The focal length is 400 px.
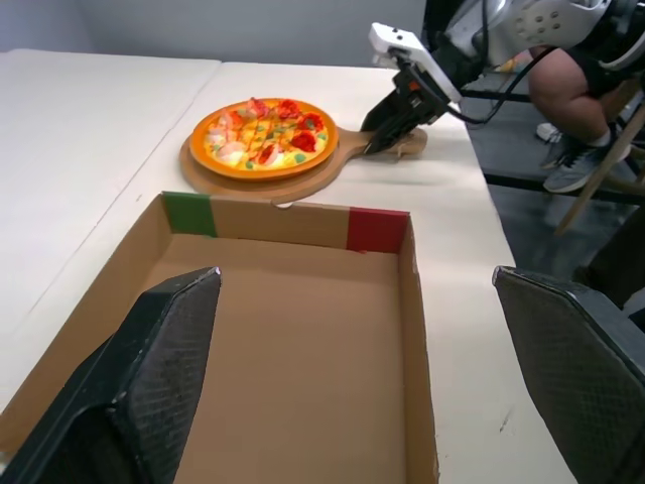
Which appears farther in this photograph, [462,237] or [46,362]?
[462,237]

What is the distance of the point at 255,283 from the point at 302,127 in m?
0.212

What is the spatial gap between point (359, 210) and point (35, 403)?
9.90 inches

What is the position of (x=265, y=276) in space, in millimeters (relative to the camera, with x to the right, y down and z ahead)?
(-50, 30, 337)

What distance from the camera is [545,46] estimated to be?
370mm

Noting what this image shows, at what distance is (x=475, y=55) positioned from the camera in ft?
1.258

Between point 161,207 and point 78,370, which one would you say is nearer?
point 78,370

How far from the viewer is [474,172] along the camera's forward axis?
0.467 meters

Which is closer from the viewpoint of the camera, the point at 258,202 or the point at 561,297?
the point at 561,297

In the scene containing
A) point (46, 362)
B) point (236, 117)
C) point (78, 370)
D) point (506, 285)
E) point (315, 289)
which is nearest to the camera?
point (78, 370)

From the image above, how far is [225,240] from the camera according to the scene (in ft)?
1.212

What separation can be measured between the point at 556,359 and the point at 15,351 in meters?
0.341

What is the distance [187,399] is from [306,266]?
27.0 centimetres

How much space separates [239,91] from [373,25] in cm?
29.7

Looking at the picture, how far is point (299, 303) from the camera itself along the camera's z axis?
0.317 m

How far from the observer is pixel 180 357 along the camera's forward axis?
2.91 inches

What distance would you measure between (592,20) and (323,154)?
0.864 ft

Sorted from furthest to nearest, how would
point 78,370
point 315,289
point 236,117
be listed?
point 236,117 → point 315,289 → point 78,370

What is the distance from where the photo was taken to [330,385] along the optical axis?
26.7 centimetres

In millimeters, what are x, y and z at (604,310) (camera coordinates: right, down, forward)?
(49, 12, 71)

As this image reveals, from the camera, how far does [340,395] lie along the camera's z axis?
263mm

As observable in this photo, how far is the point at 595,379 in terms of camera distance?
6.6 cm

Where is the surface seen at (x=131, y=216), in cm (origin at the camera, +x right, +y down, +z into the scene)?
(-19.1, -2.4, 39.4)
